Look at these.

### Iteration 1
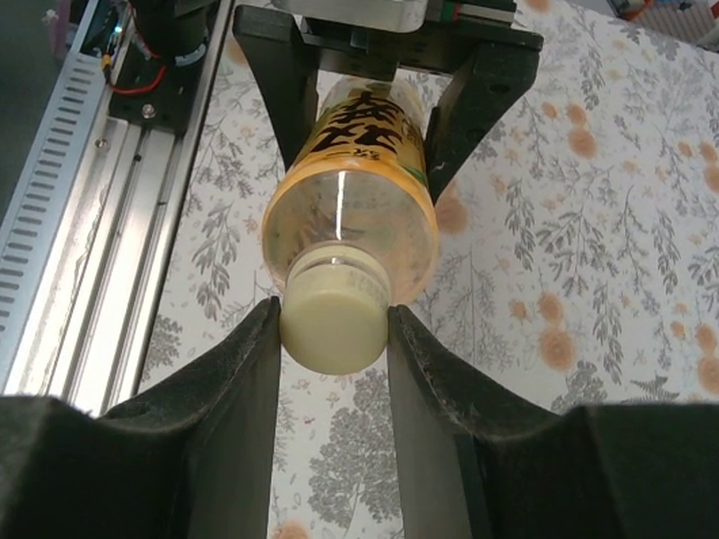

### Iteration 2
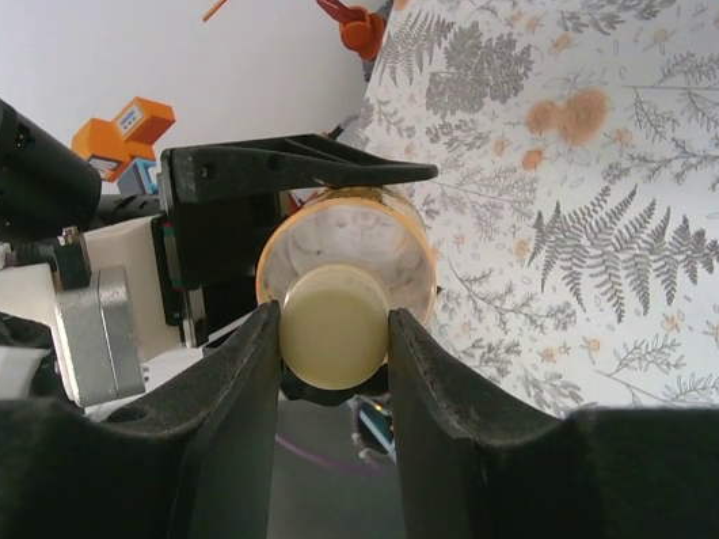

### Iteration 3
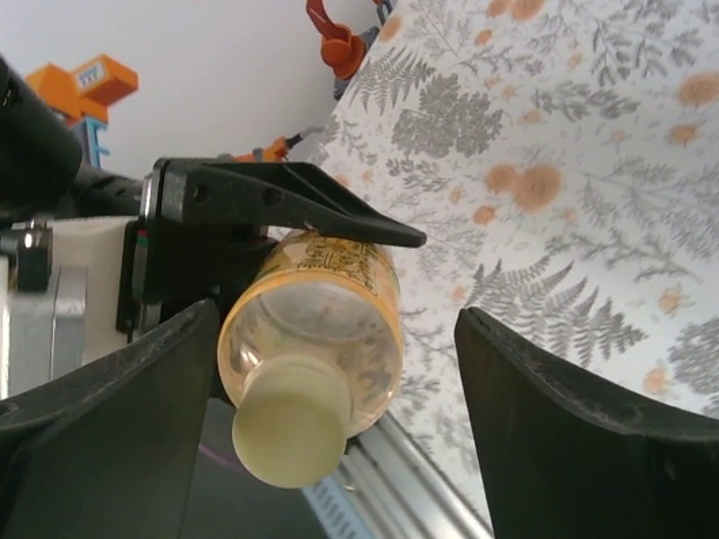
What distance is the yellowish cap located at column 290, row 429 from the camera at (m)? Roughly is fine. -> 0.14
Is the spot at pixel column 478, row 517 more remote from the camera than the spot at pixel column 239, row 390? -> Yes
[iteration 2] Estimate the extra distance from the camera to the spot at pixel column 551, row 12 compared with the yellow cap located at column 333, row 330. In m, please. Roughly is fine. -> 0.34
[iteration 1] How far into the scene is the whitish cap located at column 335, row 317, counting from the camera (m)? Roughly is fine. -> 0.14
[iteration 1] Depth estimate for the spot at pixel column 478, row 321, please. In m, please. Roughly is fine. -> 0.52
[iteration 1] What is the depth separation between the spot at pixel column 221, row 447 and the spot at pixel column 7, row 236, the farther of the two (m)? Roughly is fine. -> 0.34
